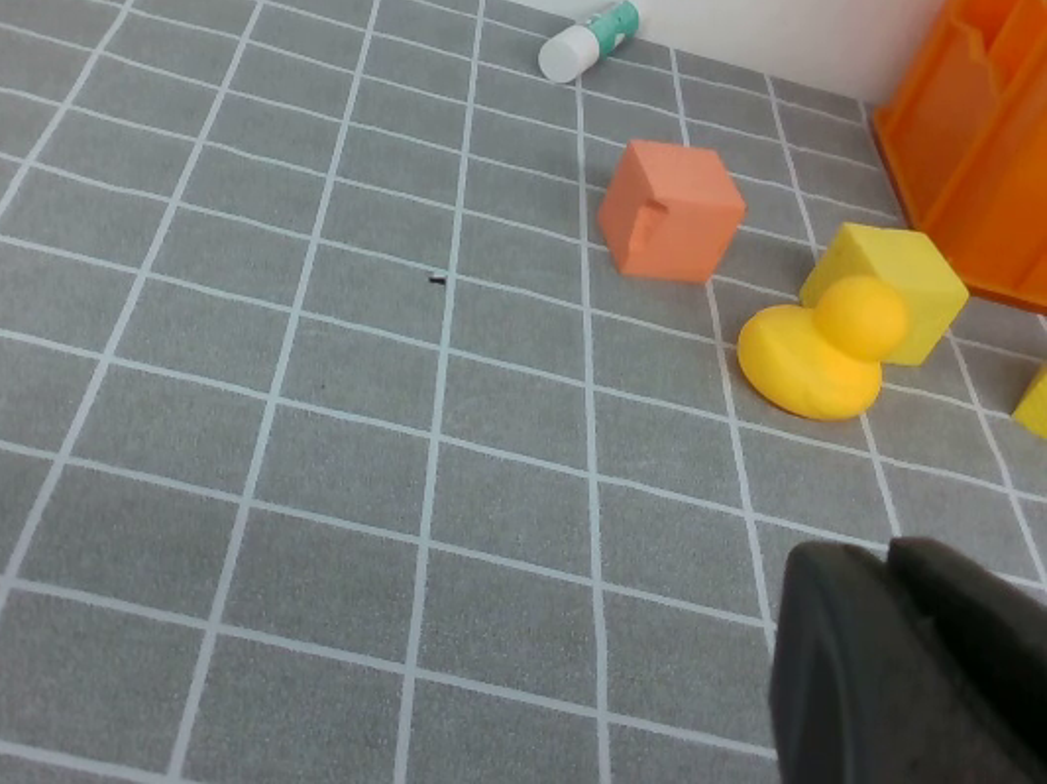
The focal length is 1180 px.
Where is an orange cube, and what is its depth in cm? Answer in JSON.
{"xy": [674, 209], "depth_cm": 43.1}
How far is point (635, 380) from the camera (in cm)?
40.6
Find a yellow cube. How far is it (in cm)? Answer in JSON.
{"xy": [904, 258], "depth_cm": 41.6}
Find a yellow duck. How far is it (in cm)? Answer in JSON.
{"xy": [814, 360], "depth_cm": 40.1}
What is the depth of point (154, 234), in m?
0.402
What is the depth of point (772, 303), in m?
0.462
